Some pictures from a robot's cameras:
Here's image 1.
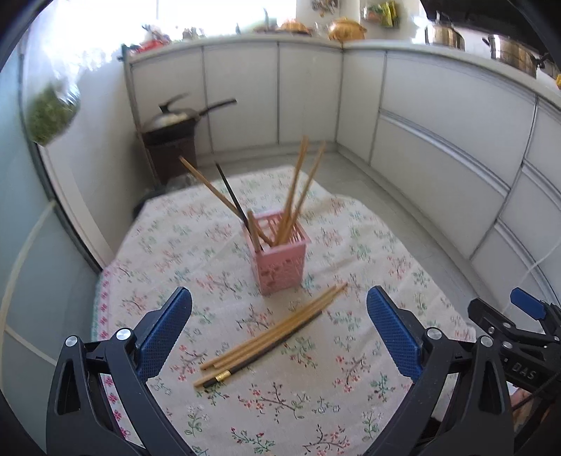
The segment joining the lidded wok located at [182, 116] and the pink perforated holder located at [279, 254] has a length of 84.3 centimeters.
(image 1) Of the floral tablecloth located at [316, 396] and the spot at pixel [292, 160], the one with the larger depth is the spot at pixel [292, 160].
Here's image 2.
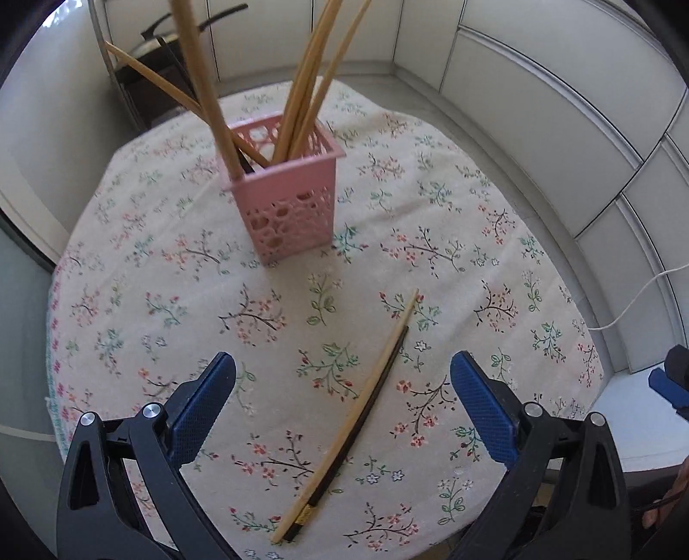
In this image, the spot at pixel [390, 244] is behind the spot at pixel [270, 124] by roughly 6.5 centimeters.
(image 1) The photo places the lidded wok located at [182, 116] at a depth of 77.9 centimeters.
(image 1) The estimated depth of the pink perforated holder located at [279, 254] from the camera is 27.0 centimeters.
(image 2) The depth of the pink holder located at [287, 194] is 16.4 centimeters.
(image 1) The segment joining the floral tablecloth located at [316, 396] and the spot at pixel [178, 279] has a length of 28.5 centimeters.
